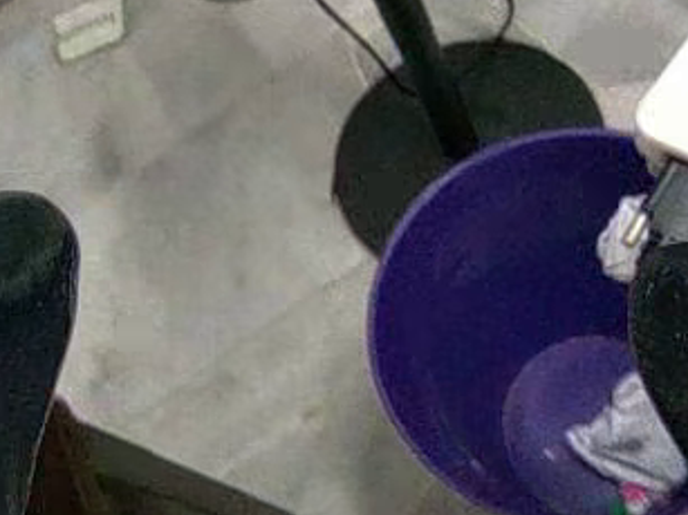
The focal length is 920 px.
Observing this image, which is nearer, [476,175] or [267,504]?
[476,175]

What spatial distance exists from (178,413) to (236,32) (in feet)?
1.551

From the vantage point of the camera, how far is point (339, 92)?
3.362ft

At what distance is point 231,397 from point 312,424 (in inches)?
3.57

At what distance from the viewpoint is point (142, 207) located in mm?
1043

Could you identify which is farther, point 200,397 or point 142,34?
point 142,34

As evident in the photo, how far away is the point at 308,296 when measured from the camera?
0.937 metres

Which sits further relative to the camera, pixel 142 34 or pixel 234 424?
pixel 142 34

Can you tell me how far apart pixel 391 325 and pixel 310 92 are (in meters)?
0.479

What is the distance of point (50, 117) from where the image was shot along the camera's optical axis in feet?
3.754

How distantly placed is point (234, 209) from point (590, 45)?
1.388 ft

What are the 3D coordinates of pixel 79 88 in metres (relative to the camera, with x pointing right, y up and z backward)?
(-0.342, 0.218, -1.152)

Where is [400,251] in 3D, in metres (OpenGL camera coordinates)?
(0.037, 0.004, -0.626)

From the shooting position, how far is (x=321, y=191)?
38.59 inches

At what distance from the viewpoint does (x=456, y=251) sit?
0.682 metres

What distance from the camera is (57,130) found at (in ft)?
3.711

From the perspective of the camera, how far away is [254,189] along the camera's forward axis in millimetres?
1007

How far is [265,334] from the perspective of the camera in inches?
36.81

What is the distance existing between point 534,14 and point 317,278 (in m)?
0.384

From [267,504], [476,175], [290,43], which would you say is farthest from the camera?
[290,43]

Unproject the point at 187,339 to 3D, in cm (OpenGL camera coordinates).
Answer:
(-16.6, -8.6, -95.9)

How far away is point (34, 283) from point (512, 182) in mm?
592

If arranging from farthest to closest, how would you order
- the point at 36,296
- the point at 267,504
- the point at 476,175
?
the point at 267,504 > the point at 476,175 > the point at 36,296
